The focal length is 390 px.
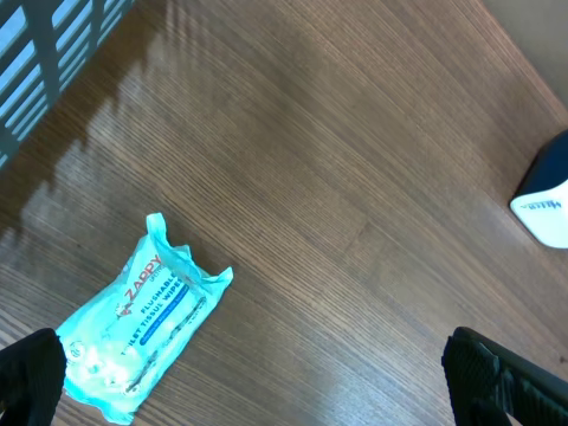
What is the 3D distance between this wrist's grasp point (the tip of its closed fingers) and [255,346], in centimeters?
22.5

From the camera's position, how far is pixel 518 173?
0.443 m

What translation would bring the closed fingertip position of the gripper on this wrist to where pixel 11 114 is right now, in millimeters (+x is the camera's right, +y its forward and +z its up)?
(-116, 69, 79)

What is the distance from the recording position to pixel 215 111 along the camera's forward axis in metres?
0.301

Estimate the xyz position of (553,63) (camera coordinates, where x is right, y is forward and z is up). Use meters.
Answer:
(0.299, 0.448, 0.167)

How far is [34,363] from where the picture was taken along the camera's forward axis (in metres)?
0.079

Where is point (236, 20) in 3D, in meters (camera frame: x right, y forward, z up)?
(-0.040, 0.311, 0.157)

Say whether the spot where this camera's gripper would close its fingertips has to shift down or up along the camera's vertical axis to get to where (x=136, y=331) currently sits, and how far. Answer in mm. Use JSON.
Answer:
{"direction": "down", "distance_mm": 43}

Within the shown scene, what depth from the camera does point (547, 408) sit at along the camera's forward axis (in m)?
0.066

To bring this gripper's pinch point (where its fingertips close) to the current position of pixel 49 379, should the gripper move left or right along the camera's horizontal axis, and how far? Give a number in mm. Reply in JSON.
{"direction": "left", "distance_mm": 47}

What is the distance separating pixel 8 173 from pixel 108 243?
78 mm

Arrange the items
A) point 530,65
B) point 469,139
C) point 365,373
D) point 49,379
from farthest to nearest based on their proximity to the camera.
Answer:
point 530,65
point 469,139
point 365,373
point 49,379

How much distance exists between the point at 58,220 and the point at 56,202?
1.2 centimetres

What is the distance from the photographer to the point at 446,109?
0.402m

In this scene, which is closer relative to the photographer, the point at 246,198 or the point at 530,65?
the point at 246,198

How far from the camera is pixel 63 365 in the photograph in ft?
0.307

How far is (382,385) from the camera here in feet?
1.168

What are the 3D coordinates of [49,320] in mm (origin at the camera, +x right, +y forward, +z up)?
(-159, 247, -72)

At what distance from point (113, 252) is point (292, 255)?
0.142 meters

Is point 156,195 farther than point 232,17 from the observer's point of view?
No

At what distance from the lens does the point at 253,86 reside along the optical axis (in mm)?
315

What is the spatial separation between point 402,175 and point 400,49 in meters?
0.124

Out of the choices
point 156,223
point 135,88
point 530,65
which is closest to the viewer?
point 156,223

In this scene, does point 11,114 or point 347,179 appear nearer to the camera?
point 11,114

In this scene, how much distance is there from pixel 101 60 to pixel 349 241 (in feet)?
0.809

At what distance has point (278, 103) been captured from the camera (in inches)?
12.75

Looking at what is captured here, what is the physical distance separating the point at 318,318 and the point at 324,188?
4.41 inches
